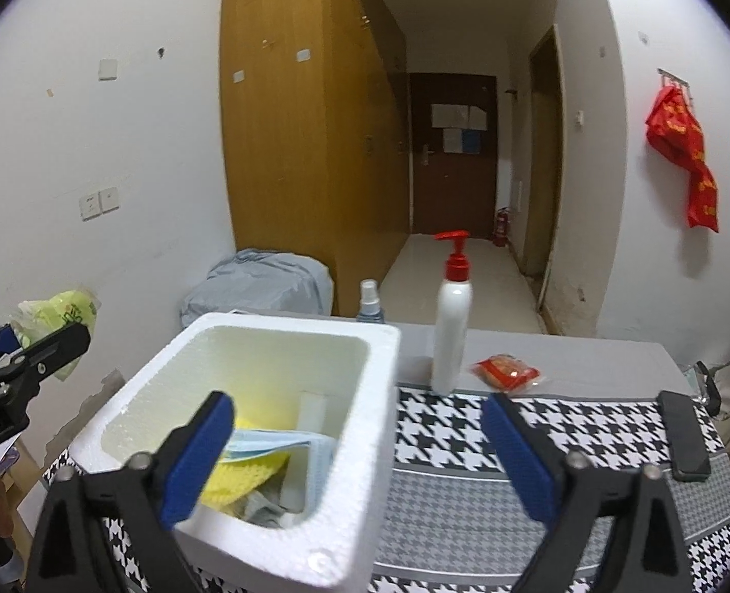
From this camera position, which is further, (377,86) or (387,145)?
(387,145)

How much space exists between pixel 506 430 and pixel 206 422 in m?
0.10

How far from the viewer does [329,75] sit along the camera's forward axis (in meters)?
1.16

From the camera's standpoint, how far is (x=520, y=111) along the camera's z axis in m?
2.45

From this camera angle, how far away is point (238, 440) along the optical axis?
215mm

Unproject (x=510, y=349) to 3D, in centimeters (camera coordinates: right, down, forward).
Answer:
(22.9, 8.1, 44.9)

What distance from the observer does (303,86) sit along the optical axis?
3.758 ft

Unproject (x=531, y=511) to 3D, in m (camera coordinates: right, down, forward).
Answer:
(0.048, 0.060, 0.064)

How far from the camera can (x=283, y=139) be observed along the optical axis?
50.56 inches

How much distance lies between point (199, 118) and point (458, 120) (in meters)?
2.96

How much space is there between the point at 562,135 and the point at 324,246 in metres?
1.73

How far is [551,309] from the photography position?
179.3 cm

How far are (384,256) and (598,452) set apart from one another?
7.648 ft

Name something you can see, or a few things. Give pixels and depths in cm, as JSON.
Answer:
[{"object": "foam box", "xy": [357, 546], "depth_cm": 9.0}]

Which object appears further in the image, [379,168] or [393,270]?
[393,270]

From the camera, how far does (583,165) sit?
1248 mm

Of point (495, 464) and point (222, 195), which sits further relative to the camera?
point (222, 195)

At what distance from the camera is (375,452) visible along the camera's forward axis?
12.7cm
